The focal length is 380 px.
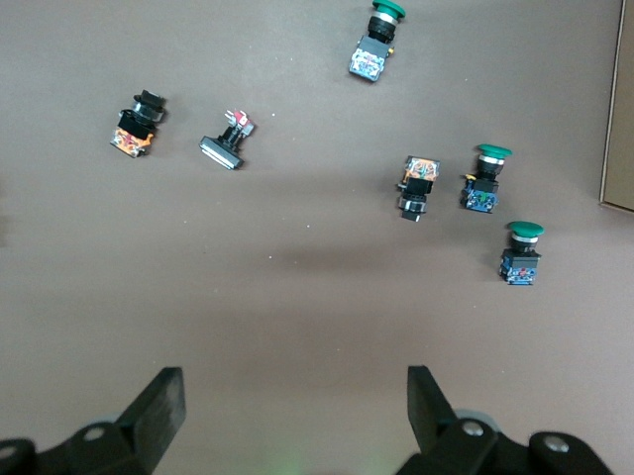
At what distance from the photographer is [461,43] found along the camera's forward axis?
43.4cm

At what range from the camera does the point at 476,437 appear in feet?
0.327

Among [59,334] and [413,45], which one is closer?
[413,45]

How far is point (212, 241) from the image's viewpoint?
1.696 ft

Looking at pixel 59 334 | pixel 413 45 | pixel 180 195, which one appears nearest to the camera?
pixel 413 45

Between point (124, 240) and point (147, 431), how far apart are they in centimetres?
45.7

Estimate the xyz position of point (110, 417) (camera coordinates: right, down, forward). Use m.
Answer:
(-0.339, 0.289, 0.615)

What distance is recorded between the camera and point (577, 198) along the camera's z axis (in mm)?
483

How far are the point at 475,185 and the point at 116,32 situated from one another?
0.459m

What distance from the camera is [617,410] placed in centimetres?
57.8

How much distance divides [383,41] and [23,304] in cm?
61.1

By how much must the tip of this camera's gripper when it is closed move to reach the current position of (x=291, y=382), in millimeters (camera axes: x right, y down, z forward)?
(-32, 159, 418)

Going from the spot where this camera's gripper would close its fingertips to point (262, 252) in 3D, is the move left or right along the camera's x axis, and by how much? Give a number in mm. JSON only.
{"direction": "left", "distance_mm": 67}

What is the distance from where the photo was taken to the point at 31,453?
0.105 metres

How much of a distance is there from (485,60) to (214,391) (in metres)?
0.588

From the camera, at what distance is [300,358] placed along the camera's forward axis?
0.569 metres

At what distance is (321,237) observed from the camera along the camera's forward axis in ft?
1.672

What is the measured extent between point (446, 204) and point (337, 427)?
1.266 ft

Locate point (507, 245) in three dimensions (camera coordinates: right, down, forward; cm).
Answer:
(24.8, 0.9, 50.4)

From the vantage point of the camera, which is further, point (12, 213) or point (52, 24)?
point (12, 213)

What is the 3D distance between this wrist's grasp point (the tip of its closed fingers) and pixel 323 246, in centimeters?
35.4

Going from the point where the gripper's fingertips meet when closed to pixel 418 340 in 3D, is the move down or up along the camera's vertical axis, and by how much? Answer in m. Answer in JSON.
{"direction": "down", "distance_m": 0.087}

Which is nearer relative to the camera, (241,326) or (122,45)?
(122,45)

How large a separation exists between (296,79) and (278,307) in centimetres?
30.1

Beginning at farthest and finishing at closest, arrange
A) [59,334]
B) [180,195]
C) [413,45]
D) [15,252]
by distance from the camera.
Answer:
1. [59,334]
2. [15,252]
3. [180,195]
4. [413,45]

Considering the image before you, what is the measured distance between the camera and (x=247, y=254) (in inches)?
20.50

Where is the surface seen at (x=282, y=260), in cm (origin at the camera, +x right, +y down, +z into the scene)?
(-5.0, 2.9, 52.2)
